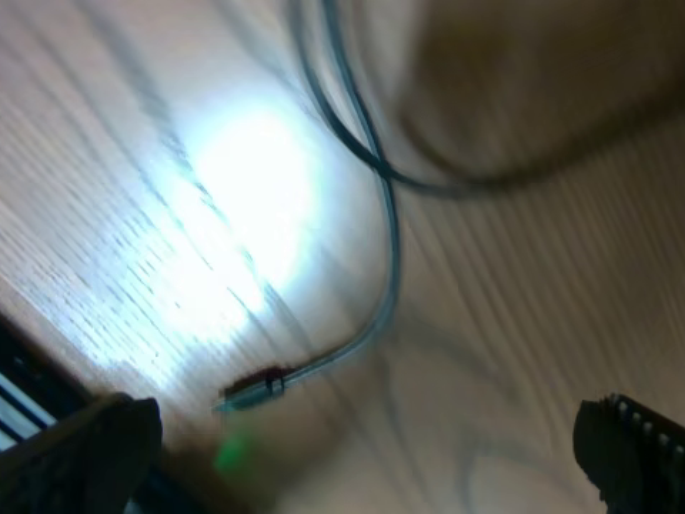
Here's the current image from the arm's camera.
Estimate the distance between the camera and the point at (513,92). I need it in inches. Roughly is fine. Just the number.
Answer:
7
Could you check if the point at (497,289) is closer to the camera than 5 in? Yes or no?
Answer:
no
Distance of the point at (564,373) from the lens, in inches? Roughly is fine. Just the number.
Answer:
9
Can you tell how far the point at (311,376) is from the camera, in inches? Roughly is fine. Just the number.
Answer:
9
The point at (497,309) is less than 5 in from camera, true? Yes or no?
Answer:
no
